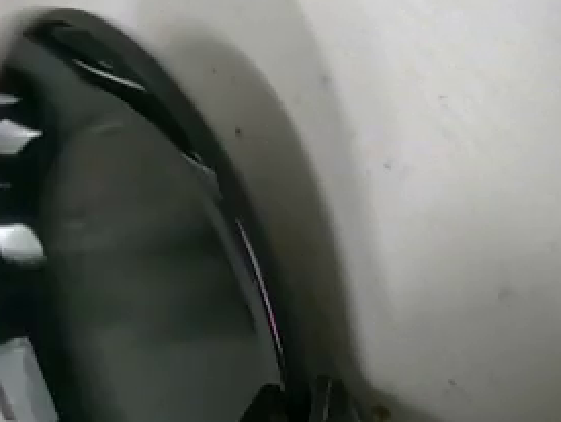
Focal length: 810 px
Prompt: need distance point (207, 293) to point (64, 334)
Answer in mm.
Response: 90 mm

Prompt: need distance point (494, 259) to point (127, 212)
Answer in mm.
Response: 117 mm

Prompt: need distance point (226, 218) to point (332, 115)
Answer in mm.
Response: 29 mm

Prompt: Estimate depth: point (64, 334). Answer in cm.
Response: 24.4 cm

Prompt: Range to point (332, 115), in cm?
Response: 13.1 cm

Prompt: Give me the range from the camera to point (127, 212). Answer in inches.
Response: 7.8 in

